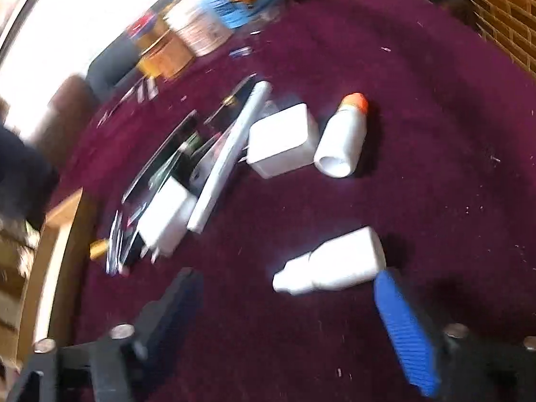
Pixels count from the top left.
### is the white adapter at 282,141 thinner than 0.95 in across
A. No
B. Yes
A. No

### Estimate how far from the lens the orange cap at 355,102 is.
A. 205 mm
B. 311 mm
A. 205 mm

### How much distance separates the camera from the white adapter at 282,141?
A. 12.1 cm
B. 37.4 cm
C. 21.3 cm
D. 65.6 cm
C. 21.3 cm

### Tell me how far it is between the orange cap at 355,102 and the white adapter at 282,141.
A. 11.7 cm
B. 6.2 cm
B. 6.2 cm

